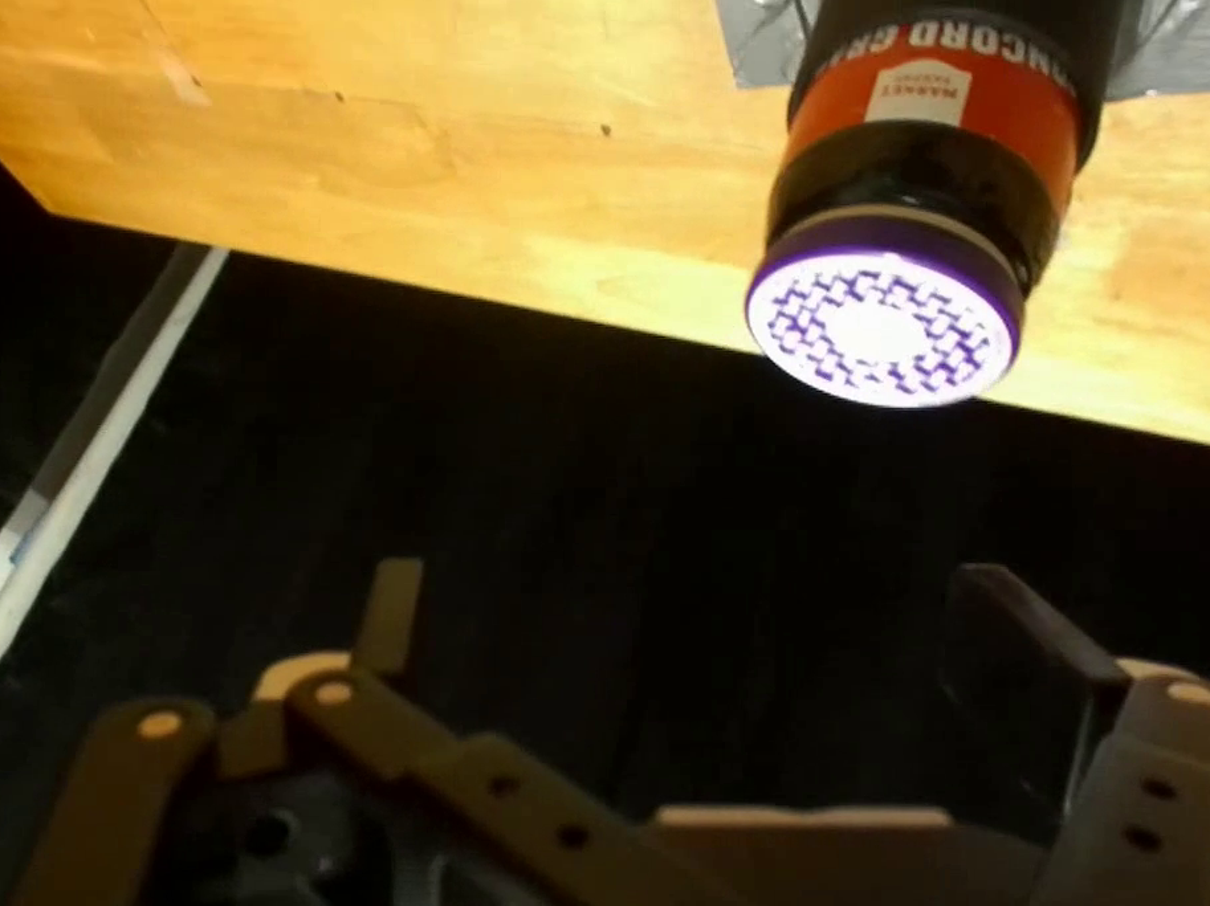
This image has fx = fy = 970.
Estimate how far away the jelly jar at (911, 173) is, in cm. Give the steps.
Actual size ≈ 6.9 cm
Endpoints: (786, 147), (1069, 207)
Apparent size = √((1069 − 786)² + (207 − 147)²) = 289 px
Depth = focal length × actual size / apparent size = 970 × 6.9 / 289 = 23.2 cm
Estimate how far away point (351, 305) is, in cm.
92.0
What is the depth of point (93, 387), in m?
0.896
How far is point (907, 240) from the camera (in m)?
0.219
